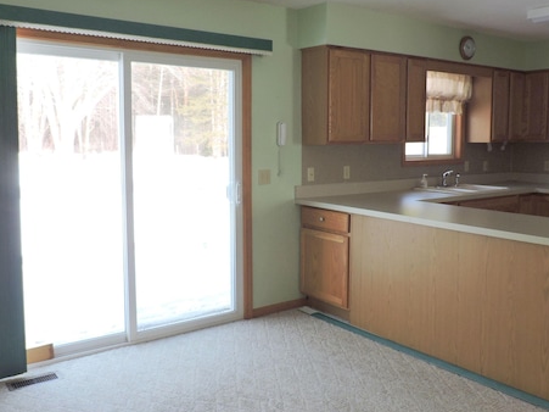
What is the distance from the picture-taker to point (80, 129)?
345cm

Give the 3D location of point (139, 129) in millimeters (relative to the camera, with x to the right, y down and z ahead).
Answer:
(-891, -504, 3660)

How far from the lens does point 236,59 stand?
398cm

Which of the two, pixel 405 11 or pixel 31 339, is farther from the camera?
pixel 405 11

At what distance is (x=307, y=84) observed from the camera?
428cm

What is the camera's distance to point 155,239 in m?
3.84

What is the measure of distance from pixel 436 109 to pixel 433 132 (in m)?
0.29

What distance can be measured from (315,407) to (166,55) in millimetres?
2378

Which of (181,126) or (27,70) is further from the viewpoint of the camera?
(181,126)

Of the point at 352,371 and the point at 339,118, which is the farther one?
the point at 339,118

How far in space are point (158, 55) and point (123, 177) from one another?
836 mm

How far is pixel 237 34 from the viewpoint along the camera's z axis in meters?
3.93

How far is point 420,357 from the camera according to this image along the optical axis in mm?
3495

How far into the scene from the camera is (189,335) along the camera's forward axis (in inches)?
154

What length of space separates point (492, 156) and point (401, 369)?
3.33 meters

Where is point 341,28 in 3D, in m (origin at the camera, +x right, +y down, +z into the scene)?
(0.50, -1.33, 4.08)

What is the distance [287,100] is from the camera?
4.27 m

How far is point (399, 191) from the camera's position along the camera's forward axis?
4883mm

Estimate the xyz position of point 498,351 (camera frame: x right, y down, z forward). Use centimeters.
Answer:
(126, 81, 309)

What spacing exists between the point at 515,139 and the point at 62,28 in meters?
4.46

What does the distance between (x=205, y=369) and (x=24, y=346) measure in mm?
1051
